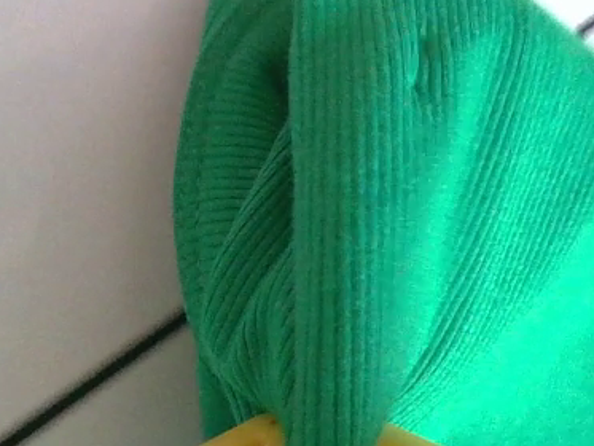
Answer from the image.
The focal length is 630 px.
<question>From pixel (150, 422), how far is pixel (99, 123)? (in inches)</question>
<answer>2.4</answer>
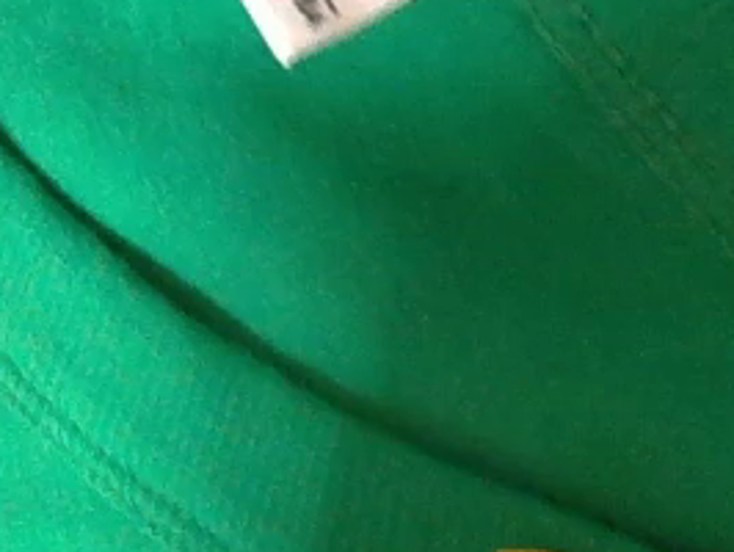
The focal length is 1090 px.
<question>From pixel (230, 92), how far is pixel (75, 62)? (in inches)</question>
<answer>0.7</answer>
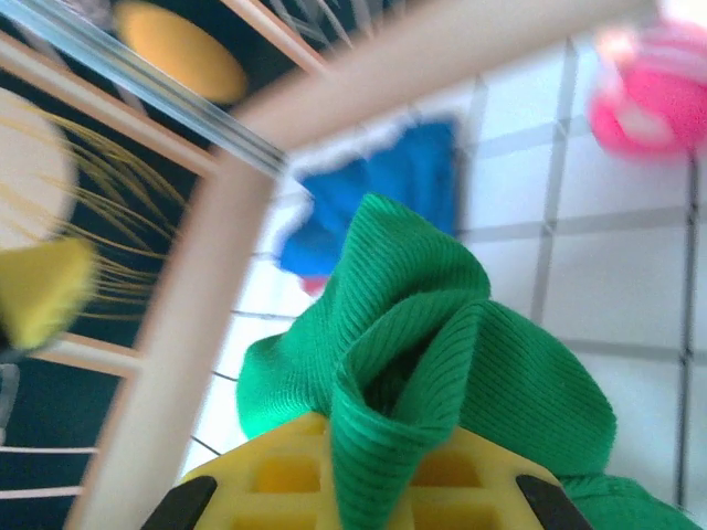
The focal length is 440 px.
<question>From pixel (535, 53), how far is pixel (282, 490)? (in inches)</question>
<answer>19.9</answer>
